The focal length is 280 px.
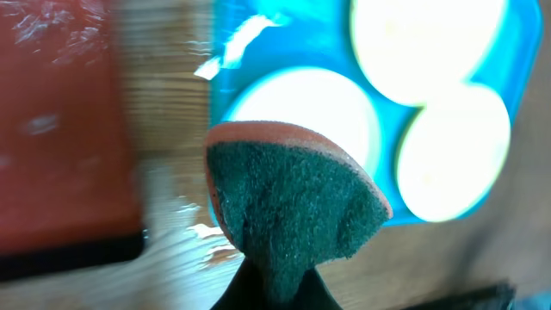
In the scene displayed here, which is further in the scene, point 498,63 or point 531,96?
point 531,96

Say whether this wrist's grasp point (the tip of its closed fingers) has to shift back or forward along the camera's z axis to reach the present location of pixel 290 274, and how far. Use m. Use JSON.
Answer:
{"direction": "back", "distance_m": 0.029}

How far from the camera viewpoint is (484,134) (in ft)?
1.29

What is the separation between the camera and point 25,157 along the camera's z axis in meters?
0.23

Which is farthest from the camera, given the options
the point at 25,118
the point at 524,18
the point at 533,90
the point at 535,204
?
the point at 535,204

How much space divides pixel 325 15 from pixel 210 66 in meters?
0.13

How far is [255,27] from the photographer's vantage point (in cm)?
26.2

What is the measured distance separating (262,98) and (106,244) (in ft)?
0.70

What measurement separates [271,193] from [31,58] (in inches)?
9.75

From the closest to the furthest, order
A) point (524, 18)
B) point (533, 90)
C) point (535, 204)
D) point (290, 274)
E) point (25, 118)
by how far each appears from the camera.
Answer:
point (290, 274) → point (25, 118) → point (524, 18) → point (533, 90) → point (535, 204)

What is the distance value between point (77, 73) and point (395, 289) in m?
0.50

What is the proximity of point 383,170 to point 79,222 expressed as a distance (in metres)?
0.34

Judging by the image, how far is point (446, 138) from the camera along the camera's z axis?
0.37 meters

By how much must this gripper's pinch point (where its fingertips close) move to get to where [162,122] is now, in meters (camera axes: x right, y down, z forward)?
(-0.107, -0.065, 0.169)

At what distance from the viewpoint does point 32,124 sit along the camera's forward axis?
0.753 feet

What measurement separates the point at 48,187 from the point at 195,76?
0.16m

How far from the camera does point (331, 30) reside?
285mm

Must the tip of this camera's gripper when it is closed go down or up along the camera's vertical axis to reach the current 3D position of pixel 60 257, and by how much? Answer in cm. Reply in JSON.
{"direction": "down", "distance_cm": 6.4}

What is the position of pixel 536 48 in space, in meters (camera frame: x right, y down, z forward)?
(0.356, -0.147, 0.380)

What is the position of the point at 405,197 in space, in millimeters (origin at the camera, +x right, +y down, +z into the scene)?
(174, 56, 376)

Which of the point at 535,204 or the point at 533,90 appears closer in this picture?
the point at 533,90

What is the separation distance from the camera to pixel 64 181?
250mm

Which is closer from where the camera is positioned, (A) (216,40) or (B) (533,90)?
(A) (216,40)

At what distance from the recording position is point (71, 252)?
0.879ft

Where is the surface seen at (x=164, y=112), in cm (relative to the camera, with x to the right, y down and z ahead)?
(-10.5, -4.1, 26.2)

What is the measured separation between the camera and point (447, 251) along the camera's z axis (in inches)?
17.88

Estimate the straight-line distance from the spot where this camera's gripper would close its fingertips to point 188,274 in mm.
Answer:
268
